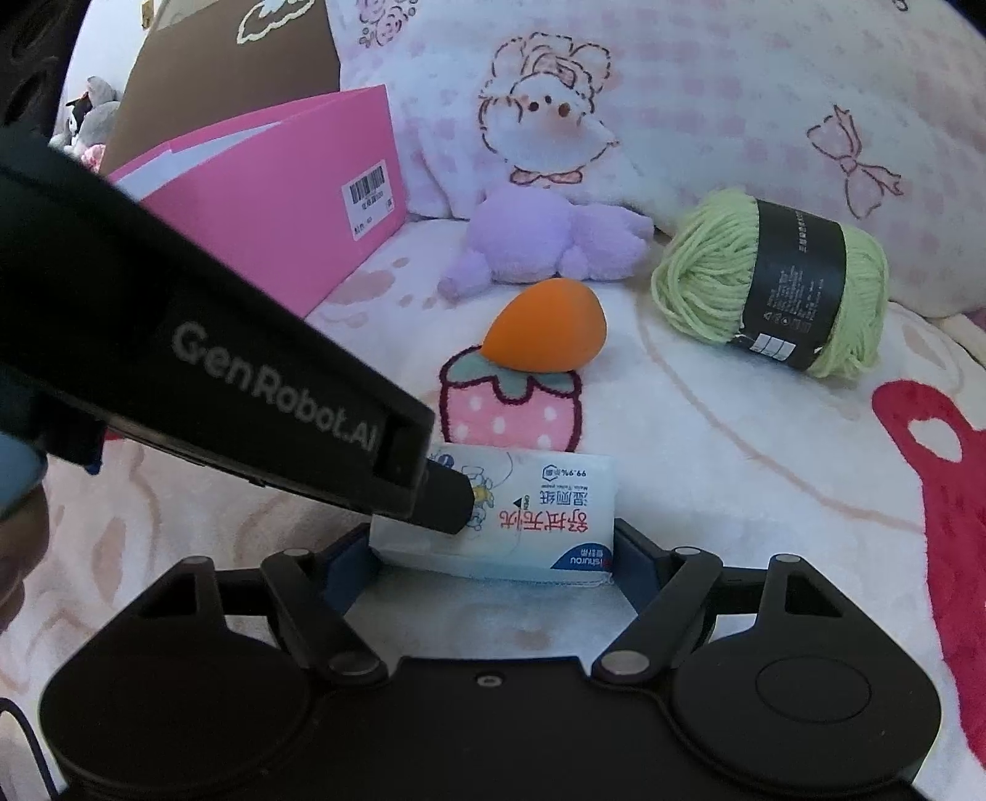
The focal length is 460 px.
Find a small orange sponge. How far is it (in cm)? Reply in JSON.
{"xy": [553, 329], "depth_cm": 18.0}
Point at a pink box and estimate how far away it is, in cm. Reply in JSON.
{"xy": [293, 204], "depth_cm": 20.6}
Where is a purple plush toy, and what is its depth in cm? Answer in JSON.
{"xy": [525, 235], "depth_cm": 22.5}
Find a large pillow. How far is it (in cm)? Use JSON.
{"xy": [778, 129], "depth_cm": 19.5}
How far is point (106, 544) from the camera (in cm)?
14.9
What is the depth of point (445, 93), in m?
0.261
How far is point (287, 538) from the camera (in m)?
0.152
